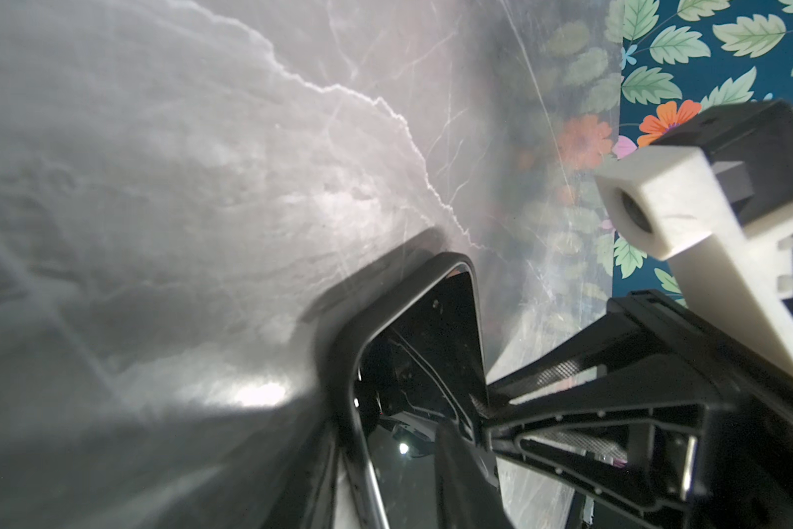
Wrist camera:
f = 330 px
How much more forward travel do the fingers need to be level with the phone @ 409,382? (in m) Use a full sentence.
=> To be level with the phone @ 409,382, the gripper must still advance 0.020 m.
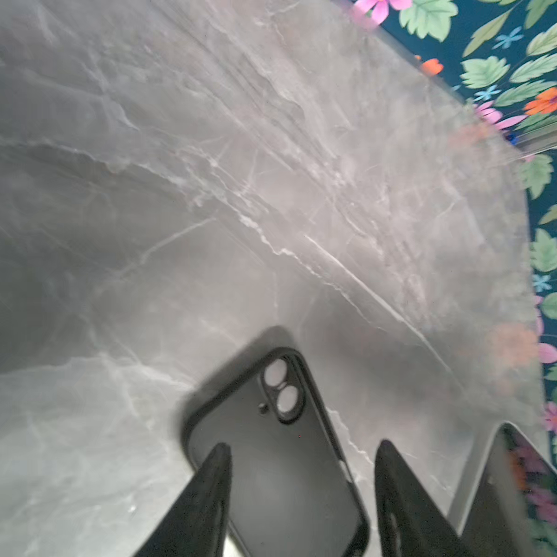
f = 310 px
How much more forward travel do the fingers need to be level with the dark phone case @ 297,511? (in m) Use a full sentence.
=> To be level with the dark phone case @ 297,511, the gripper must still advance 0.048 m.
